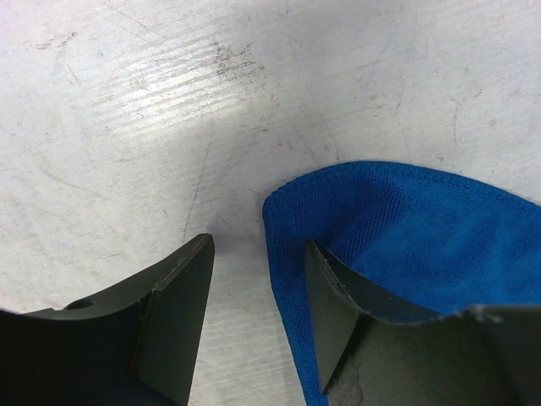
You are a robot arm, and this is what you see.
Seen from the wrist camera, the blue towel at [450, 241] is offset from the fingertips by 3.5 in to the right.
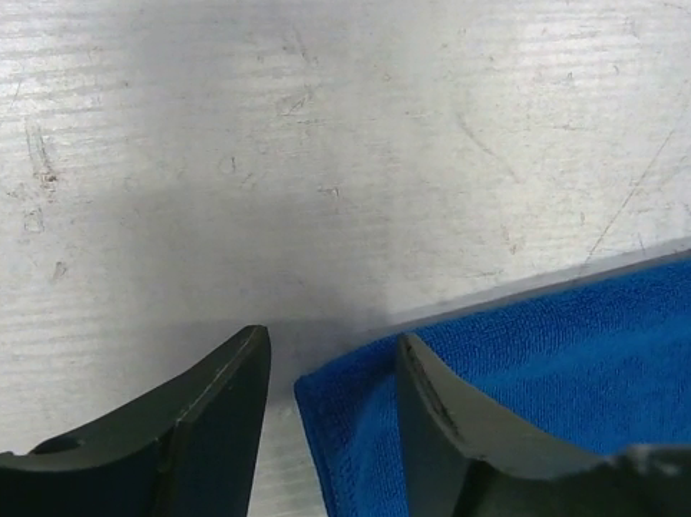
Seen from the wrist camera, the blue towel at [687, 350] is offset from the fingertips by 4.7 in to the right.
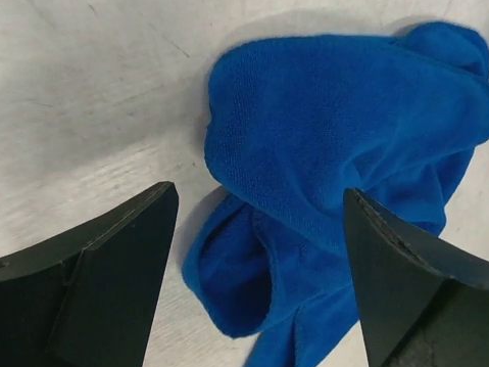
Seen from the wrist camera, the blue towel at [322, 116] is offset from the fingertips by 1.2 in to the right.
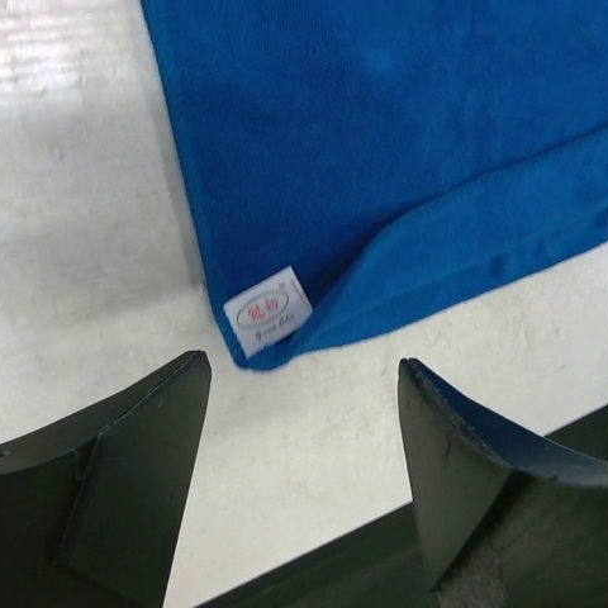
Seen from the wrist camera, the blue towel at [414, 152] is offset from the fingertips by 1.9 in to the right.
